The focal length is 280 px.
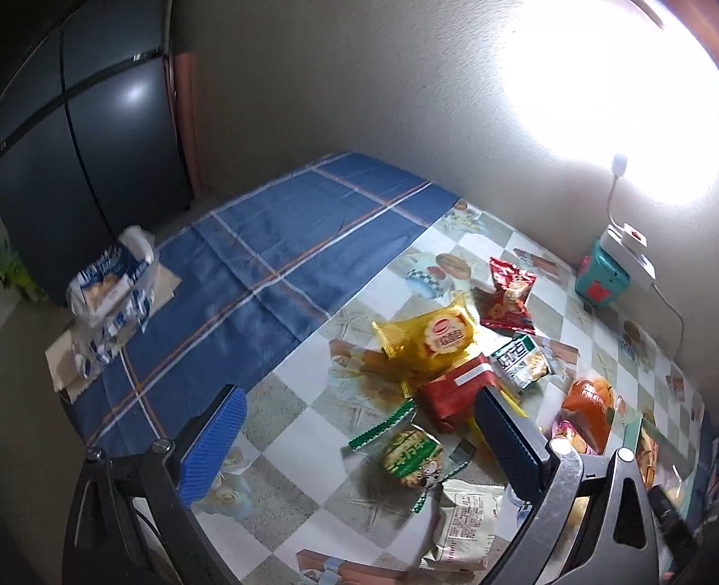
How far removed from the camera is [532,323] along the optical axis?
31.6 centimetres

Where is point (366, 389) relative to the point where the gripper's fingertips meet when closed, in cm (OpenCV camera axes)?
(0.8, 4.0, 12.0)

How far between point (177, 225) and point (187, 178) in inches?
9.57

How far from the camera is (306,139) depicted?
63.3 cm

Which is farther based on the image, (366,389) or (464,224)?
(464,224)

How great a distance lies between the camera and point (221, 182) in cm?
105.4

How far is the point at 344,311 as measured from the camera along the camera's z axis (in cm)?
30.1

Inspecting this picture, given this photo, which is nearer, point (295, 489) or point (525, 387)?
point (295, 489)

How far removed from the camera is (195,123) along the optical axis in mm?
897

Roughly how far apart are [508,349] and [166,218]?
1430 mm

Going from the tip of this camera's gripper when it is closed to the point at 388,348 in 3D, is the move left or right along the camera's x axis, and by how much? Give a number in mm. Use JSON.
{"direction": "right", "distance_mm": 29}

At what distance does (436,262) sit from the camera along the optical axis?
36.2 centimetres

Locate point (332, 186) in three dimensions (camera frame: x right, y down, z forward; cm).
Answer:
(-4.6, -22.2, 46.5)

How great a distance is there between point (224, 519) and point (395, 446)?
0.533ft

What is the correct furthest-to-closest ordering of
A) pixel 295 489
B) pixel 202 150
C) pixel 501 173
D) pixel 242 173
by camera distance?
pixel 202 150
pixel 242 173
pixel 501 173
pixel 295 489

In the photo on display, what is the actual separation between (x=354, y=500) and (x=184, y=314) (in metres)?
0.267

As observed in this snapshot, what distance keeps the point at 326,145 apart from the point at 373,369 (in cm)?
59.1

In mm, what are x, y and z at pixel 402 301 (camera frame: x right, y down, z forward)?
(51, -9, 316)

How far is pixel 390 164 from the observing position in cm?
54.1

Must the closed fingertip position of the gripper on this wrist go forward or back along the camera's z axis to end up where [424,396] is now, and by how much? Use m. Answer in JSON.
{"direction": "forward", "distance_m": 0.098}

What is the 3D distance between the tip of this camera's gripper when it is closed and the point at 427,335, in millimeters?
132

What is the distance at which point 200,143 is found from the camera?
3.205 feet

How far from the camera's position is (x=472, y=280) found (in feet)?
1.147

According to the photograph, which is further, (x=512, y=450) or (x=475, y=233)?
(x=475, y=233)

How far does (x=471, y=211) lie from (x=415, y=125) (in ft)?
0.673

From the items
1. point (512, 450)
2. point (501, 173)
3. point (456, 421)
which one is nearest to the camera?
point (512, 450)

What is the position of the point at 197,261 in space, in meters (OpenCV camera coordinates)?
(-0.219, -0.065, 0.328)
